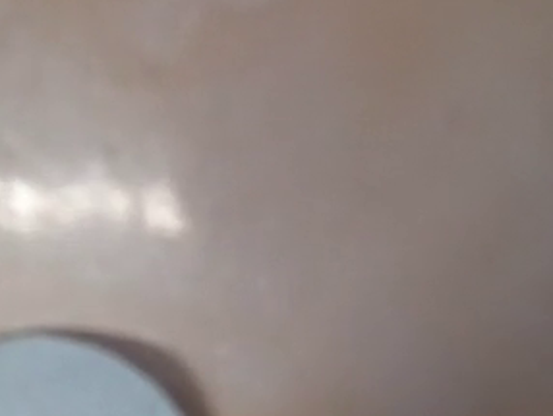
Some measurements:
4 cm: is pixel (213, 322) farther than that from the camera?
yes
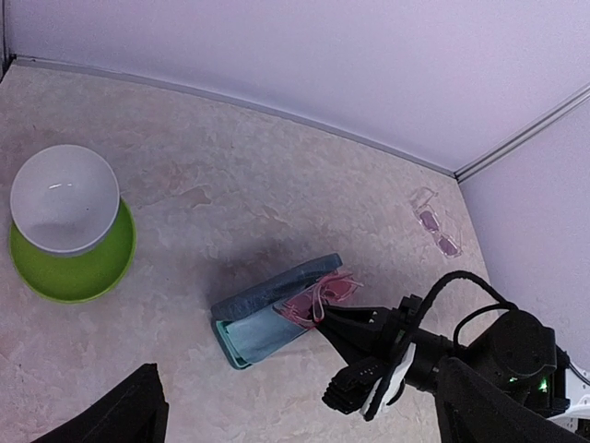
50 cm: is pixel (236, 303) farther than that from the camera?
no
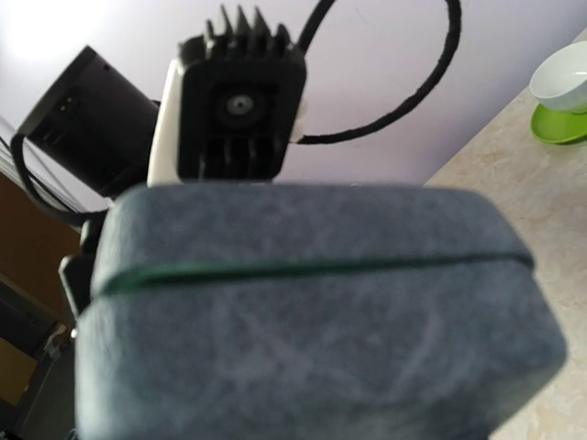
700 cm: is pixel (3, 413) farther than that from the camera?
no
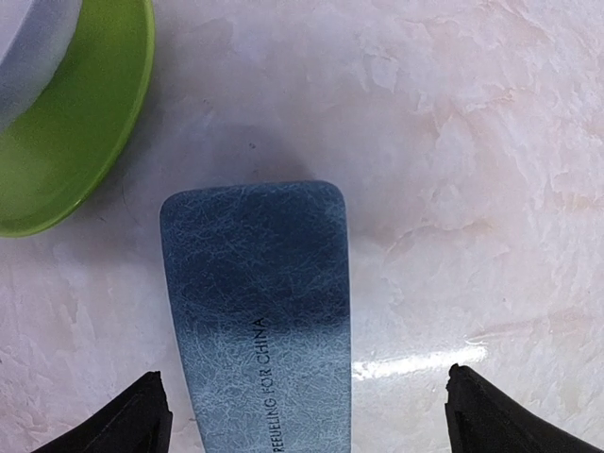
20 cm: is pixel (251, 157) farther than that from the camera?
no
